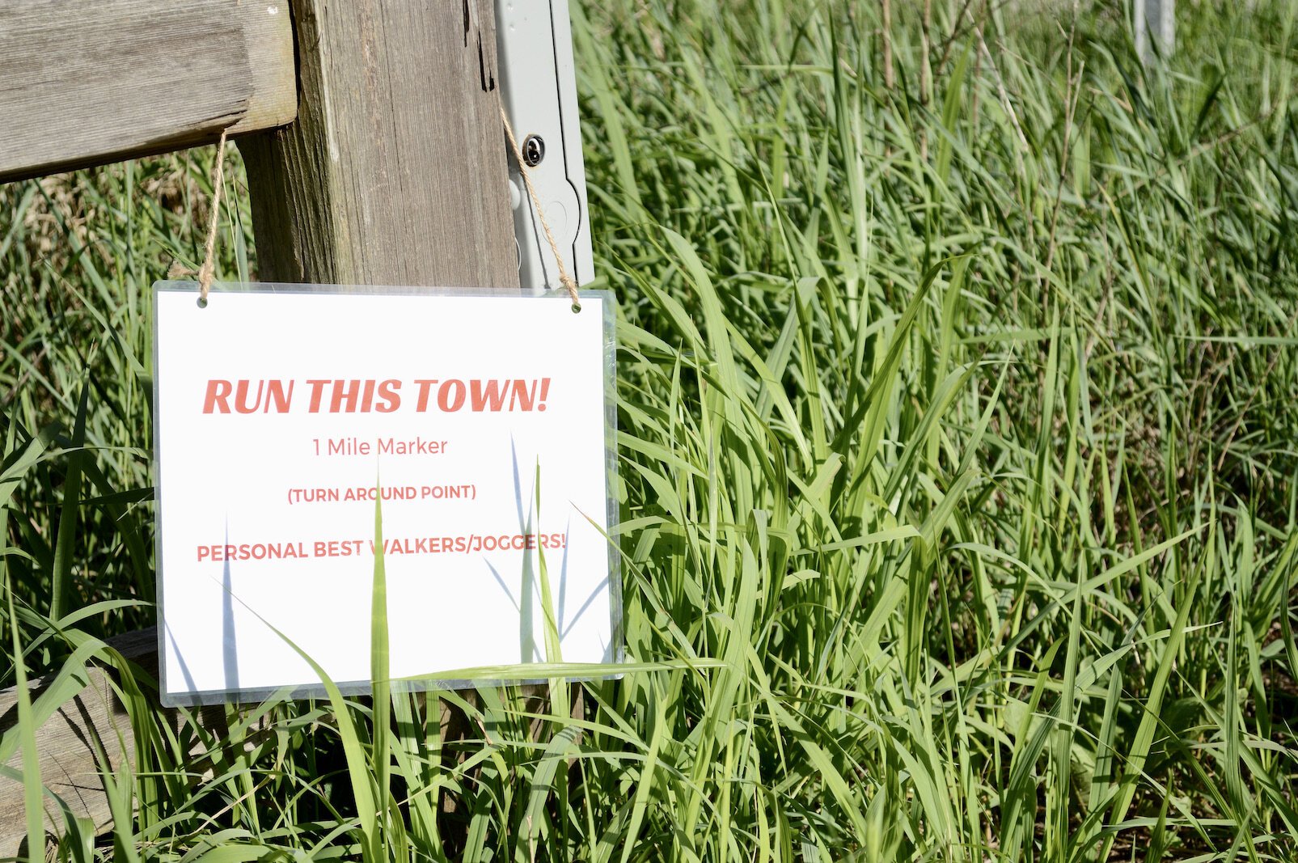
depth to the white sign located at x=403, y=439: 0.850 m
the twine string located at x=542, y=212 depth (from camera): 0.928 m
the white sign located at x=403, y=439 width: 0.255 m
